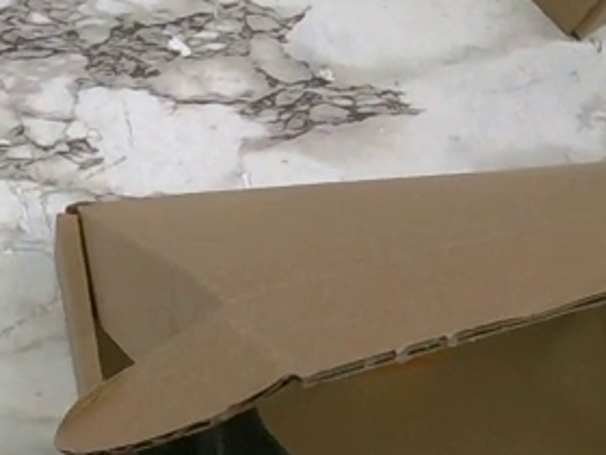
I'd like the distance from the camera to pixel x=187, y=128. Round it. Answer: ~0.29 m.
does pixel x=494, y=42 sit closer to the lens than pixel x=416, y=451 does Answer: No.
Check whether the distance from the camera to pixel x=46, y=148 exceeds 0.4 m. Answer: No.
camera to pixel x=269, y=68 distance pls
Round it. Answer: ~0.31 m.
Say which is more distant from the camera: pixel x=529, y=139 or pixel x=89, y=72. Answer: Pixel x=529, y=139.
